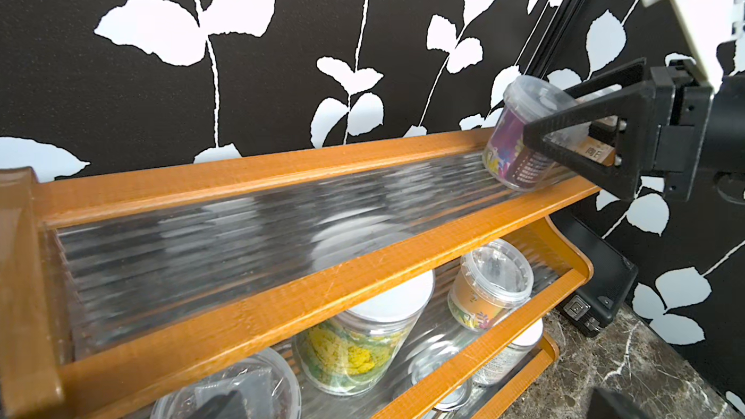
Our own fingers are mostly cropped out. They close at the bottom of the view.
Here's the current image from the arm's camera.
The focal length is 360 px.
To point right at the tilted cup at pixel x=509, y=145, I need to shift 2.9in right and 0.0in up.
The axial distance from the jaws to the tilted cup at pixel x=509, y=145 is 8.3in.
